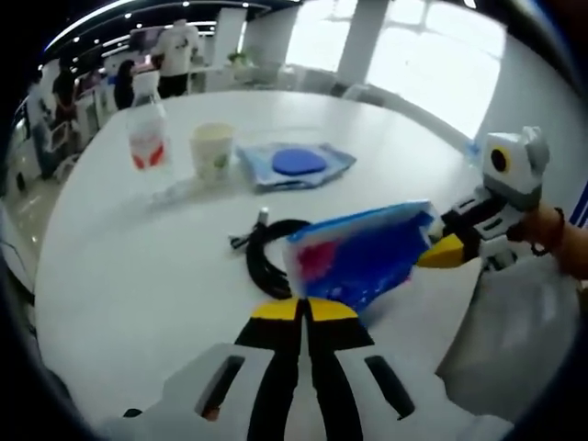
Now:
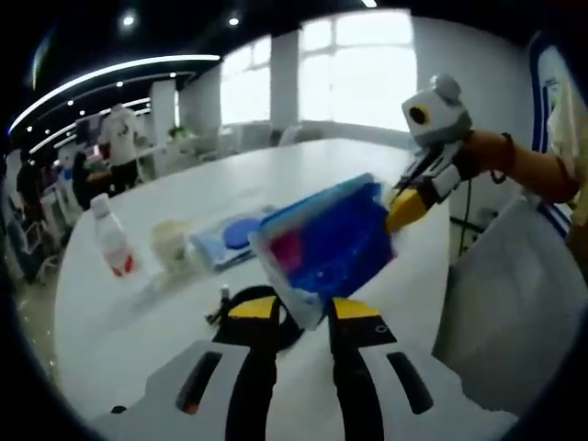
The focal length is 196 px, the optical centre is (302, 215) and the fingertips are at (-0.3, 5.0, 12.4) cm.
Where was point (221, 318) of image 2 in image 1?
[251, 245]
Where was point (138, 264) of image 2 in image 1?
[168, 157]
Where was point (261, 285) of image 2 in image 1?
[303, 220]
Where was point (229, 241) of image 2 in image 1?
[277, 165]
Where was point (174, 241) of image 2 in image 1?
[220, 143]
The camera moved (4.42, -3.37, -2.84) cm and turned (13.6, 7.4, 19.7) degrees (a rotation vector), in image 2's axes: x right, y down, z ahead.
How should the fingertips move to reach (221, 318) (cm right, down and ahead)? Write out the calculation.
In image 1: (251, 245)
Lens distortion: too large to triangulate
Depth by eye ≈ 21.1 cm
Right of the camera ≈ -10.3 cm
Down from the camera ≈ 13.3 cm
Offset = (right, down, depth) - fingertips = (-10.3, 13.3, 21.1) - (-0.3, 5.0, 12.4) = (-10.0, 8.3, 8.7) cm
If I closed now, would that point be between the fingertips? no
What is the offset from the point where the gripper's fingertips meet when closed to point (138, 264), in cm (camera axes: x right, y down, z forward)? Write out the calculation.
In image 1: (168, 157)
Lens distortion: too large to triangulate
Depth by eye ≈ 20.5 cm
Right of the camera ≈ -24.1 cm
Down from the camera ≈ 7.2 cm
Offset = (right, down, depth) - fingertips = (-24.1, 7.2, 20.5) - (-0.3, 5.0, 12.4) = (-23.8, 2.2, 8.1) cm
If I closed now, would that point be between the fingertips? no
